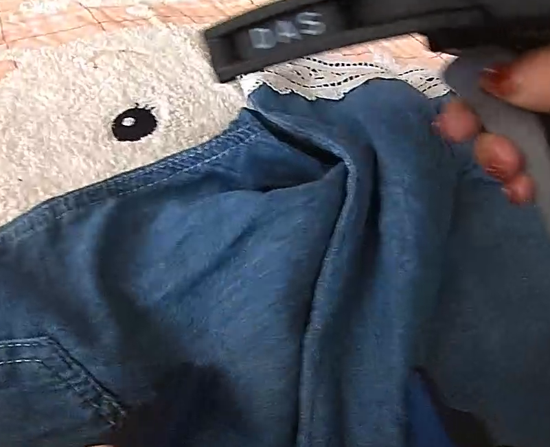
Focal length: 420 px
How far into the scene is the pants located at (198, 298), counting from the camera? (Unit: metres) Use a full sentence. Looking through the camera, the pants located at (198, 298) is about 0.13 m away.
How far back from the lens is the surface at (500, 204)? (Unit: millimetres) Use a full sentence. The surface at (500, 204) sits 212 mm from the camera.
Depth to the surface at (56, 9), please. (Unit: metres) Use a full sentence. Relative to the camera, the surface at (56, 9) sits at a depth of 0.31 m.
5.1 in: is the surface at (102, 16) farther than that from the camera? yep
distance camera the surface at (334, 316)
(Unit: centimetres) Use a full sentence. Along the camera's viewing axis, the surface at (334, 316) is 13 cm out.
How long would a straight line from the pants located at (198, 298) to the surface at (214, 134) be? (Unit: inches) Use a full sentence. Going straight from the pants located at (198, 298) to the surface at (214, 134) covers 5 in.
